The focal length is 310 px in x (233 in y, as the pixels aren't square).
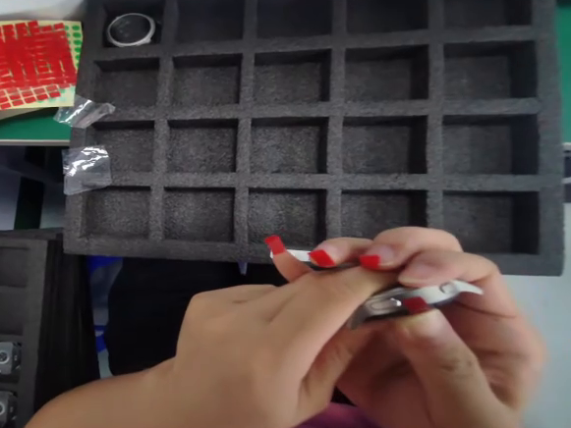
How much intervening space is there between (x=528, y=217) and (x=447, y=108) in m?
0.117

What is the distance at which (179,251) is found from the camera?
235 mm

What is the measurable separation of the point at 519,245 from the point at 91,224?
0.327 m

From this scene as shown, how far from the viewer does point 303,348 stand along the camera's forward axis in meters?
0.113

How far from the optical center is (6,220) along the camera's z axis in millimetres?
622

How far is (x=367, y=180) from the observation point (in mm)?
266

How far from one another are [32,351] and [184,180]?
0.298m

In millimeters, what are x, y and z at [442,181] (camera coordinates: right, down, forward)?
(103, -30, 275)

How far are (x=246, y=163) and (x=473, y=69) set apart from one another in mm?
200

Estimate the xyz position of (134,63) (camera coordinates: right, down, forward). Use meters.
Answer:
(-0.125, -0.171, 0.241)

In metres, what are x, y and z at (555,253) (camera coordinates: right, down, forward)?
(0.172, 0.036, 0.291)

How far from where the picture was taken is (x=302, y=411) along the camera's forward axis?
0.125 metres

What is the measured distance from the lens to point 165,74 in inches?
9.47

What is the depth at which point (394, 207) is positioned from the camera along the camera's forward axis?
287mm

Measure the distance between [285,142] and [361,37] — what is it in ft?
0.378

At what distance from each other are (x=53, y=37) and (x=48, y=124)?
0.332ft

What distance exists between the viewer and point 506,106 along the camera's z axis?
28.8cm

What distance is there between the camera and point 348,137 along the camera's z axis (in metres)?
0.286
